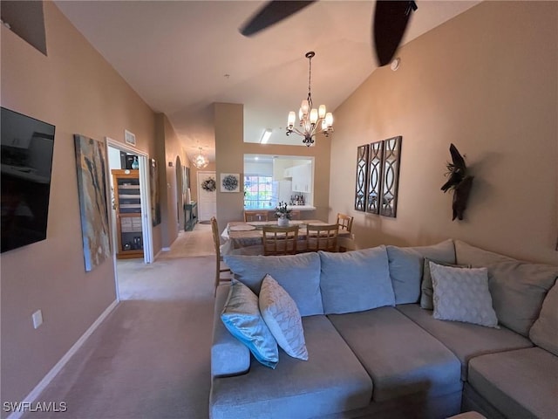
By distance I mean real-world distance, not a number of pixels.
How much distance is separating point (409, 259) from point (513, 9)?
2.38 metres

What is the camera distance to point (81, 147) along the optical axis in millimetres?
2266

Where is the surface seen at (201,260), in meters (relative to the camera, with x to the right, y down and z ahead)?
(-1.50, 0.99, 4.68)

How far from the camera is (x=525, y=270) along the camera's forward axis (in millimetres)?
1813

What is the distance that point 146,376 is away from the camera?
1.87m

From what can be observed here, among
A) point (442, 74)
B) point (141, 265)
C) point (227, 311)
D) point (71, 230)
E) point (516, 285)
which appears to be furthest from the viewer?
point (141, 265)

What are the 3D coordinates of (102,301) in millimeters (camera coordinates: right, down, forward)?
(-1983, 1033, 2699)

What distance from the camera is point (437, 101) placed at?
2.94 metres

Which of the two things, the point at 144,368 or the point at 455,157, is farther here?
the point at 455,157

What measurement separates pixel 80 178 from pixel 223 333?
205 centimetres

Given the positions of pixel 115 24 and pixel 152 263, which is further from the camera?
pixel 152 263

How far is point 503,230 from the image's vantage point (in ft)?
7.34

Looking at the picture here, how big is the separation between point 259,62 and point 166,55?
4.22ft

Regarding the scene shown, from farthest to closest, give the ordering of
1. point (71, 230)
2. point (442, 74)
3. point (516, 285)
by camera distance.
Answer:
point (442, 74) > point (71, 230) > point (516, 285)

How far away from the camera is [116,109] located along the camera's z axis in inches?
124

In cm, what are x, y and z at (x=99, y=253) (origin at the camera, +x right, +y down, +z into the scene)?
(-196, 48, 262)

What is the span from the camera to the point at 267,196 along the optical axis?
10.3 meters

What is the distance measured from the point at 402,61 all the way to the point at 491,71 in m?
1.42

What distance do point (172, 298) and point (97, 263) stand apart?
0.99m

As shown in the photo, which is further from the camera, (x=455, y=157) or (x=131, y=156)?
(x=131, y=156)

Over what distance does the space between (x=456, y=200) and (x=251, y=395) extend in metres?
2.67

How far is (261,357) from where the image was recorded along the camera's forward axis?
1356 millimetres

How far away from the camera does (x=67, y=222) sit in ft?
6.94
